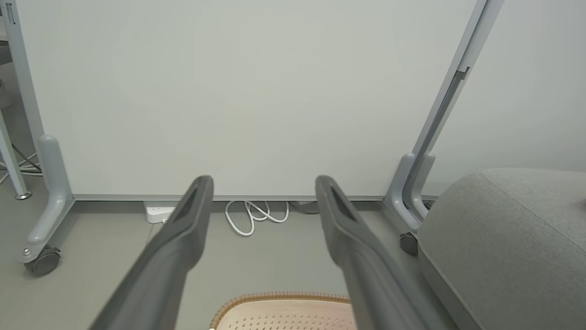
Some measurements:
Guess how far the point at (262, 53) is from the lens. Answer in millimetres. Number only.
595
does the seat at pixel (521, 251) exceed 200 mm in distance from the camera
Yes
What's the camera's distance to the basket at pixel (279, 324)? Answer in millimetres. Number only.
480
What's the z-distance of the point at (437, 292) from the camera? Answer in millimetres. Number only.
636
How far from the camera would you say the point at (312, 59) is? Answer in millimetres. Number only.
628
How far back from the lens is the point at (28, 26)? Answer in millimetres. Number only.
460
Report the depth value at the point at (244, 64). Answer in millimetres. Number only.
598
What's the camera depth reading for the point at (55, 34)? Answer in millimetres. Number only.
479
